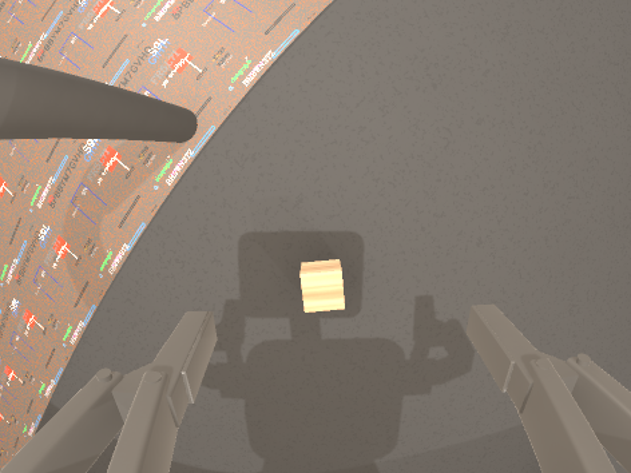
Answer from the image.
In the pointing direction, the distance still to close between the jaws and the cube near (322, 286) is 6cm.
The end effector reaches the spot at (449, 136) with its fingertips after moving 6cm right, 6cm up and 8cm forward.
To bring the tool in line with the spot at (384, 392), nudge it right.
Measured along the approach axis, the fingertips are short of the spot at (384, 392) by 7cm.
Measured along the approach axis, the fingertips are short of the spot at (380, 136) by 8cm.
